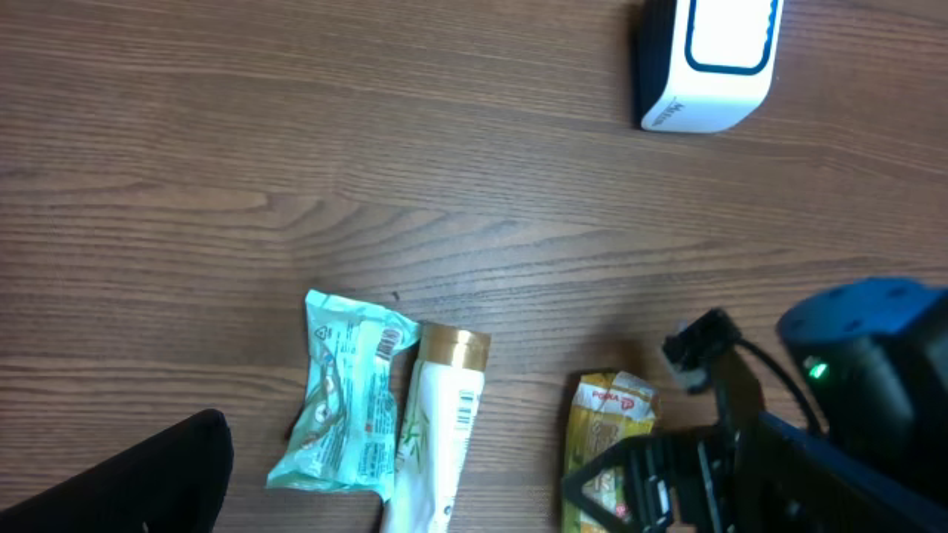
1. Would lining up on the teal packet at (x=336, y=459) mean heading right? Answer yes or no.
No.
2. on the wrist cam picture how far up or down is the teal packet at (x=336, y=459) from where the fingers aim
In the gripper's frame, the teal packet at (x=336, y=459) sits relative to its pointing line, up or down, at 17 centimeters down.
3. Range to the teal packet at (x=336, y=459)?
Measured from the camera, the teal packet at (x=336, y=459) is 30 centimeters away.
